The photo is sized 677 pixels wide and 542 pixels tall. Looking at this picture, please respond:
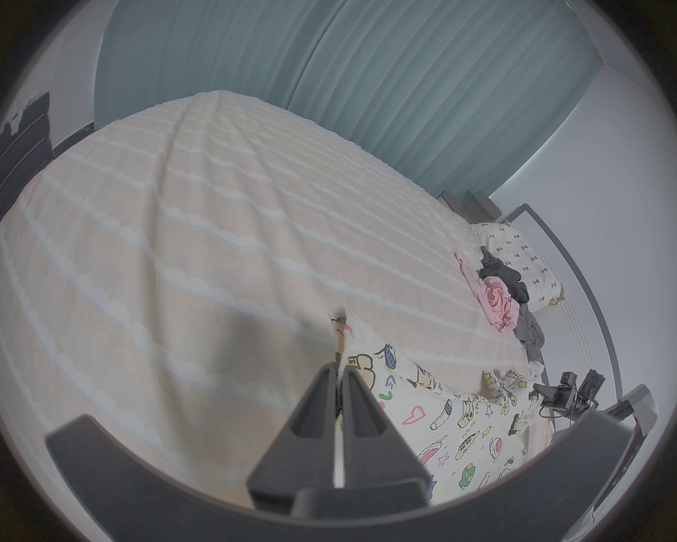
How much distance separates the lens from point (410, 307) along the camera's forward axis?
304 millimetres

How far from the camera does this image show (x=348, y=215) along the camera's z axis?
1.222ft

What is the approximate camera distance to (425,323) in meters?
0.301

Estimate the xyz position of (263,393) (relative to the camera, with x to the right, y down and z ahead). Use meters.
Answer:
(-0.066, 0.108, 0.136)

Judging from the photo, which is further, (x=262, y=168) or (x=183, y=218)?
(x=262, y=168)

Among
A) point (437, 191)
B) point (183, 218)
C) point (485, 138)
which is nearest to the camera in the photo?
point (183, 218)

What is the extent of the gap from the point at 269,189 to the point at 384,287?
10.26 inches

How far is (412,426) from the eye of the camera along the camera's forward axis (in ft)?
0.404

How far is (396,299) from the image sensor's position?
0.298 meters

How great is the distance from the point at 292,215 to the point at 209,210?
0.127 metres

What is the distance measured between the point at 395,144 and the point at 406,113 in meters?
0.209

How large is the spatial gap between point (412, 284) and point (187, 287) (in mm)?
356

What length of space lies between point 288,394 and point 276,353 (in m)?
0.040

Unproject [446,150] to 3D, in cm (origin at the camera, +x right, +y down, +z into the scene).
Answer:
(74.7, -83.3, 100.0)

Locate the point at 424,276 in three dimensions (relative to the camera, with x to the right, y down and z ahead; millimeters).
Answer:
(194, 12, 389)

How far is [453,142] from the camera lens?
94.7cm

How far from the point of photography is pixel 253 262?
20.2 centimetres

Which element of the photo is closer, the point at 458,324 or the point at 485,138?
the point at 458,324

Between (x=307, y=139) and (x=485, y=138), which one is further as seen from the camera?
(x=485, y=138)

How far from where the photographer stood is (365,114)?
33.72 inches

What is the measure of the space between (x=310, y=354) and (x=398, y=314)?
163 millimetres

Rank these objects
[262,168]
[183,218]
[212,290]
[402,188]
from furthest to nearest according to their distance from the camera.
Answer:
[402,188] → [262,168] → [183,218] → [212,290]

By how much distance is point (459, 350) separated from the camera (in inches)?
12.12
